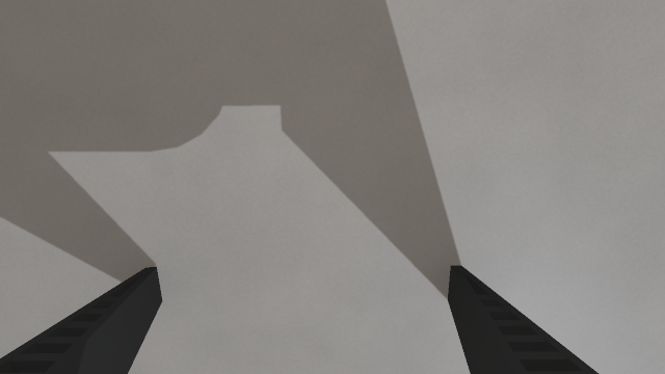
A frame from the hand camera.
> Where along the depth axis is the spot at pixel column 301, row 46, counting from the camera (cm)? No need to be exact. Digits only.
11
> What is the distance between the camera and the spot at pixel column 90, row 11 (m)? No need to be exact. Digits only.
0.11
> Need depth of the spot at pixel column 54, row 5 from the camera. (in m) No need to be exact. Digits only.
0.11
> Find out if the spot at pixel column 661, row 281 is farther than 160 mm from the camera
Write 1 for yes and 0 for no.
0
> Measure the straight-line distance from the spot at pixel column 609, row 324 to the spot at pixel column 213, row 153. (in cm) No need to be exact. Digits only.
12
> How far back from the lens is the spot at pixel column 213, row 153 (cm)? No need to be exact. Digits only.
12
